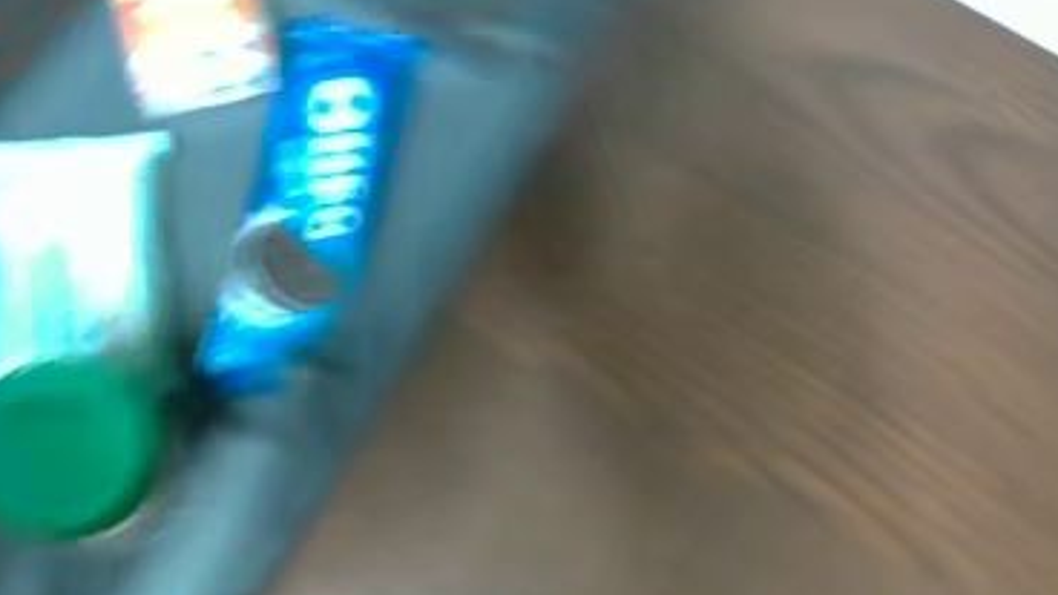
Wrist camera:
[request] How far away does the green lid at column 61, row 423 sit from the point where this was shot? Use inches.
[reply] 13.3 inches
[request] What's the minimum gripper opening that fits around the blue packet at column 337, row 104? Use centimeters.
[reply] 6.1 centimeters
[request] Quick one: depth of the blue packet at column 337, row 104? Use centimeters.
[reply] 46.3 centimeters
